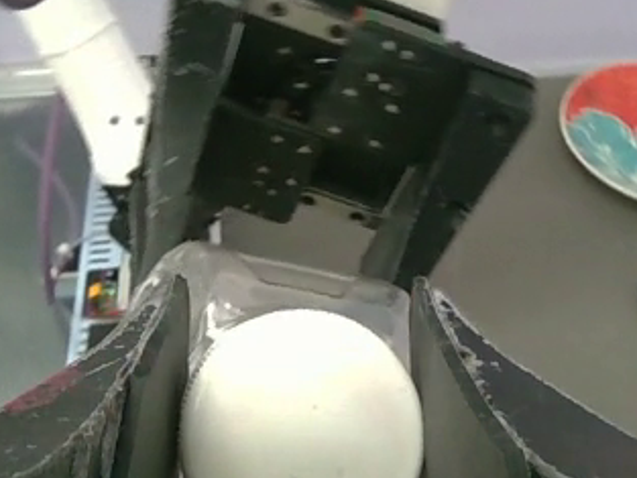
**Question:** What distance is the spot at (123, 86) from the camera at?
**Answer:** 0.570 metres

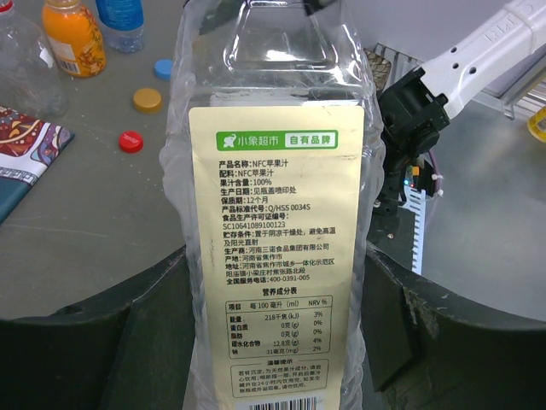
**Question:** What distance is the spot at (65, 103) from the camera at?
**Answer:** 0.441 metres

